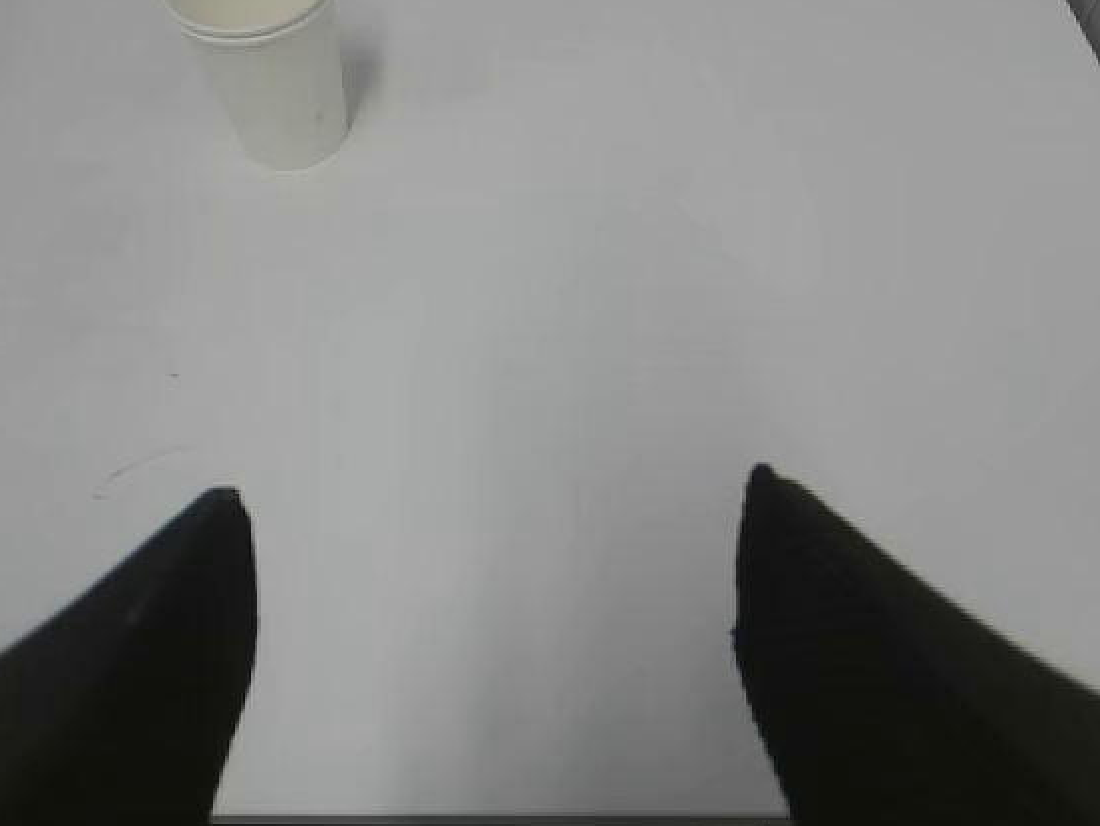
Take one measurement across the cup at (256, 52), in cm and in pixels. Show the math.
Actual size ~ 6.2 cm
Endpoints: (208, 79), (332, 12)
Apparent size = sqrt((332 - 208)**2 + (79 - 12)**2) = 141 px
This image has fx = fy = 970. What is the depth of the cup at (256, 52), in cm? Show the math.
Depth = focal length * actual size / apparent size = 970 * 6.2 / 141 = 42.7 cm
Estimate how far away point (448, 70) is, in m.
0.51
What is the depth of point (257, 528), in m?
0.36
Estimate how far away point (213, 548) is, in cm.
10.7
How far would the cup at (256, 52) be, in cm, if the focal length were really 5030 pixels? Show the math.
Depth = focal length * actual size / apparent size = 5030 * 6.2 / 141 = 221.2 cm
